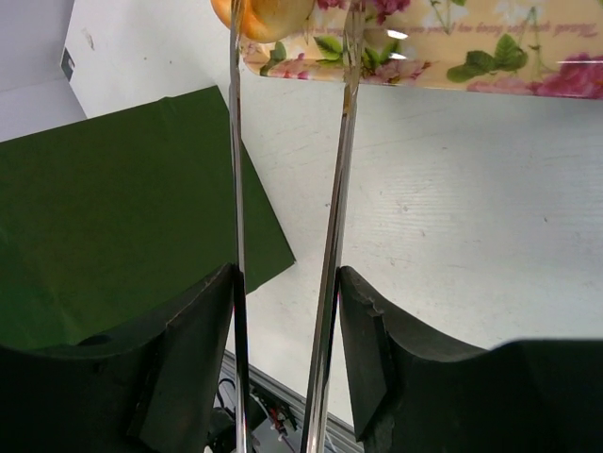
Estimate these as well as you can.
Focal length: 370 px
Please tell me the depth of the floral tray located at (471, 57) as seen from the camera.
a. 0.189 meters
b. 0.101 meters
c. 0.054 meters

a.

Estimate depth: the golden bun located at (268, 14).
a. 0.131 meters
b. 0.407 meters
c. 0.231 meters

c.

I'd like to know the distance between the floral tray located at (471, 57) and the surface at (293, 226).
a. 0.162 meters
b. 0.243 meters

b.

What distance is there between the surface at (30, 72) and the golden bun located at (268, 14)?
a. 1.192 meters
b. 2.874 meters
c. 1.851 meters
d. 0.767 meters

d.

